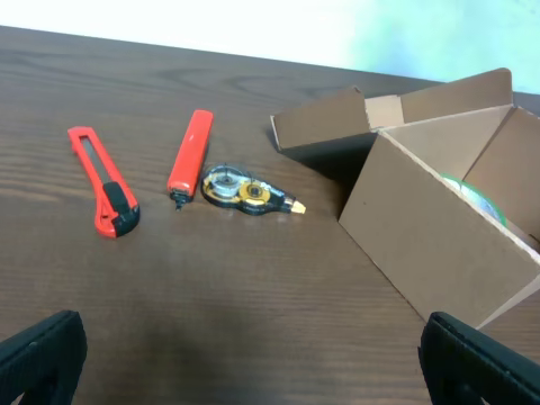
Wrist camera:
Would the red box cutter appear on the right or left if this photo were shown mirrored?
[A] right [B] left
A
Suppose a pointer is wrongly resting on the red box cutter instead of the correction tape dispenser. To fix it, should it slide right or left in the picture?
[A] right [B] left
A
